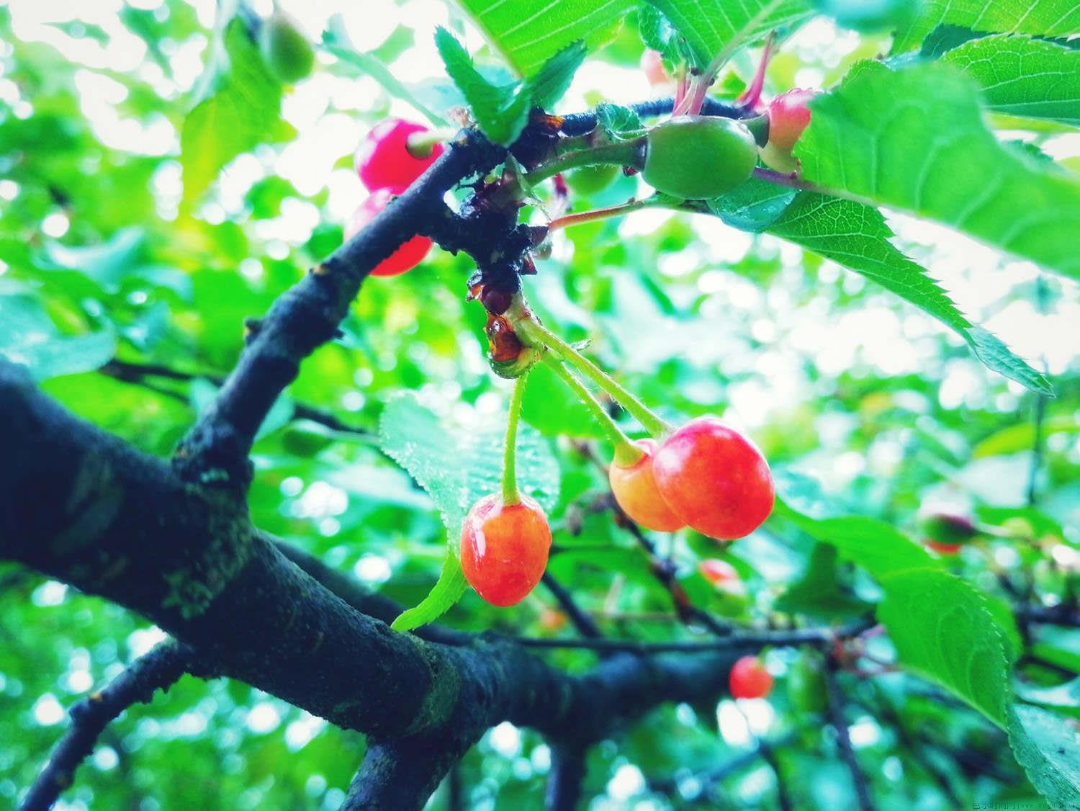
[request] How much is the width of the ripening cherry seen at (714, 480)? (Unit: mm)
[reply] Measured across, the ripening cherry seen at (714, 480) comes to 14 millimeters.
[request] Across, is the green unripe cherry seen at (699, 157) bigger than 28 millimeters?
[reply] no
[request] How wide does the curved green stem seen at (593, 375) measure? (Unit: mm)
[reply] The true width of the curved green stem seen at (593, 375) is 2 millimeters.
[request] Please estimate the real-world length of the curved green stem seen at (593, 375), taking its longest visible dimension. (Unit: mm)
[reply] The span of the curved green stem seen at (593, 375) along its longest direction is 23 millimeters.
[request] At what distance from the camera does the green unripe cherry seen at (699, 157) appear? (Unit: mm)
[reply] The distance between the lens and the green unripe cherry seen at (699, 157) is 102 millimeters.
